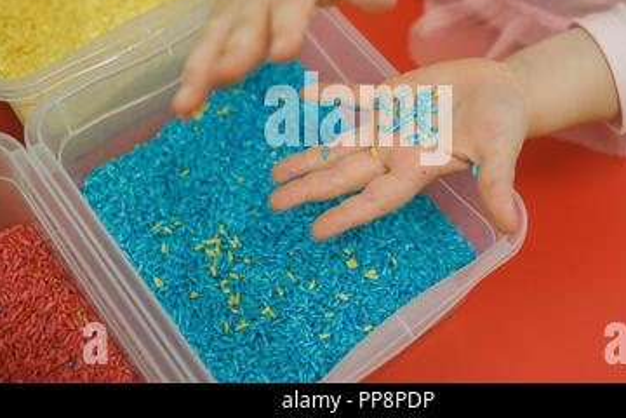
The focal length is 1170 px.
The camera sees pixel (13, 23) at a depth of 24.2 in.
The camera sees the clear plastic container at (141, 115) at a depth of 23.8 in.
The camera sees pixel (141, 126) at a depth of 23.9 in.
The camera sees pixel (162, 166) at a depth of 23.2 in.
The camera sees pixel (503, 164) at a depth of 20.8 in.
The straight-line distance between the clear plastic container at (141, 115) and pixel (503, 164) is 7.6 in.
